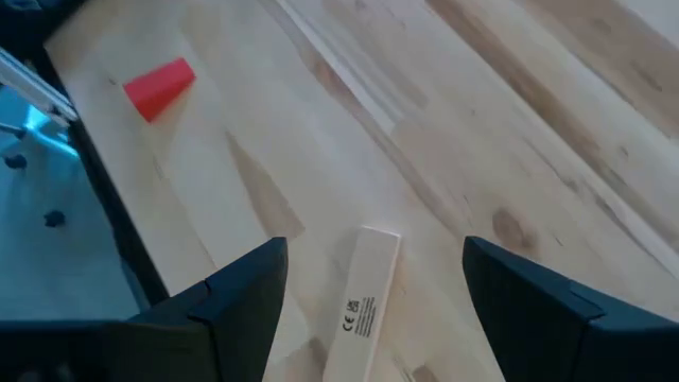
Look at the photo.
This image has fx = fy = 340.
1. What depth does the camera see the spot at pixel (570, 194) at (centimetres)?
~22.4 cm
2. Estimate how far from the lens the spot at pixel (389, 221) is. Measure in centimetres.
~25.4 cm
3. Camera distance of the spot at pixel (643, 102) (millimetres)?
~220 mm
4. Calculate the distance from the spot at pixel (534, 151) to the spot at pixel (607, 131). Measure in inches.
~1.8 in
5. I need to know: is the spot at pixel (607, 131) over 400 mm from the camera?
no
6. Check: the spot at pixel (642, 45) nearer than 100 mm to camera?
no
